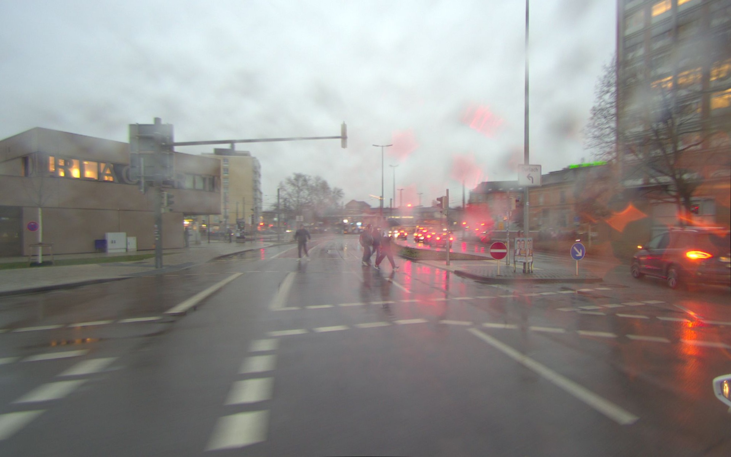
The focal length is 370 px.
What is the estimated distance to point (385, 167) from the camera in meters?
70.3

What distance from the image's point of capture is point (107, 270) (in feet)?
43.7

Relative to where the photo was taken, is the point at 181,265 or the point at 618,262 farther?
the point at 181,265

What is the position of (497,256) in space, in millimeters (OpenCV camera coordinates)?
(4387, 805, 12740)

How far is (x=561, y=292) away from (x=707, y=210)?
36.4 m

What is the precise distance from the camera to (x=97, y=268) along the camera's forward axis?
46.5 ft

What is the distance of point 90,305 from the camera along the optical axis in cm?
2489

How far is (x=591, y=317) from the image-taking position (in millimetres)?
12654

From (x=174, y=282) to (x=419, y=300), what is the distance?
767 cm

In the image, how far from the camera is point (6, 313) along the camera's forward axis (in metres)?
21.5

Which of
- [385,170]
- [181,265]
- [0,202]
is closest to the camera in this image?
[181,265]

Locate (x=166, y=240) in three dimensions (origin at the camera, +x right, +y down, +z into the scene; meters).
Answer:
(-15.92, 0.67, 29.59)

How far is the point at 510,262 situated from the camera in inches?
495

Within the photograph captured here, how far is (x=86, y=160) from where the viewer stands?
2707cm

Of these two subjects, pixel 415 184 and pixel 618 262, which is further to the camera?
pixel 415 184

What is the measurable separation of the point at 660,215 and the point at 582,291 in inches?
1493

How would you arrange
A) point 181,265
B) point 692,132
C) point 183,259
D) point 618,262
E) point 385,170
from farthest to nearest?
point 385,170, point 692,132, point 183,259, point 181,265, point 618,262

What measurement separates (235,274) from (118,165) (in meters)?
20.9

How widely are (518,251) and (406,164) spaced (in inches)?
2319

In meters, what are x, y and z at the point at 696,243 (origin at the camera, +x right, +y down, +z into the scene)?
(8.97, 0.31, 10.25)

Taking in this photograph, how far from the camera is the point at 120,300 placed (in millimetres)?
26451

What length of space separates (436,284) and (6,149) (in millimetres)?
30264

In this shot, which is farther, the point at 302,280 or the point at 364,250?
the point at 302,280
